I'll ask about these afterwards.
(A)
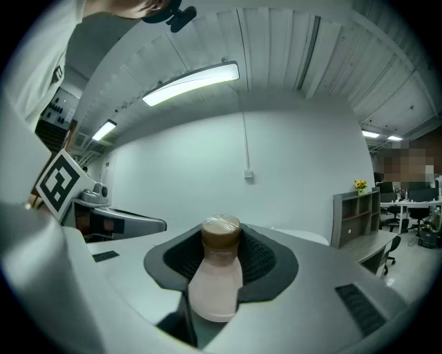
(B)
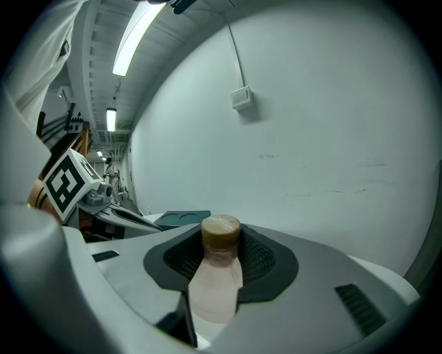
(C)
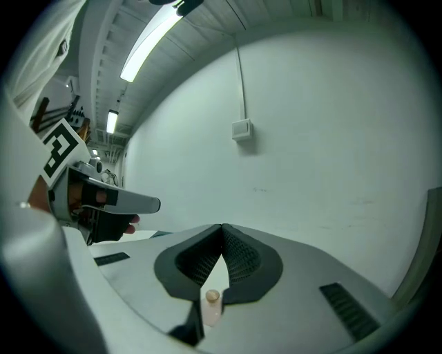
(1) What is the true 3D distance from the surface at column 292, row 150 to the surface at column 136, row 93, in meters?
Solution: Roughly 2.7 m in a straight line.
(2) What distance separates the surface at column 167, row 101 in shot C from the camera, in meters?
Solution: Roughly 1.1 m.
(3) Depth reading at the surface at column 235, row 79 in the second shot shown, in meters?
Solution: Approximately 0.4 m.
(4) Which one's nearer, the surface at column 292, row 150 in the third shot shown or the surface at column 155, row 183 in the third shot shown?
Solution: The closer one is the surface at column 292, row 150 in the third shot shown.
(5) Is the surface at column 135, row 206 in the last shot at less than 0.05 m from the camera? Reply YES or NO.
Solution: NO
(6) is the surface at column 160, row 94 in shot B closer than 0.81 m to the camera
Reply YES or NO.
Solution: NO
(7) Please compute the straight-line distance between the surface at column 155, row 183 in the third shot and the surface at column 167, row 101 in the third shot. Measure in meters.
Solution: About 1.0 m apart.
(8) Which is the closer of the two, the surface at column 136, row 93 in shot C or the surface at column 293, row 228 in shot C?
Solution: The surface at column 293, row 228 in shot C is nearer the lens.
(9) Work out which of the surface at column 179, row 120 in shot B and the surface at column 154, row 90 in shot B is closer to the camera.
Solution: Should be the surface at column 179, row 120 in shot B.
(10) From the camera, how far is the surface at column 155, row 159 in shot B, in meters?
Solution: It's about 1.1 m away.
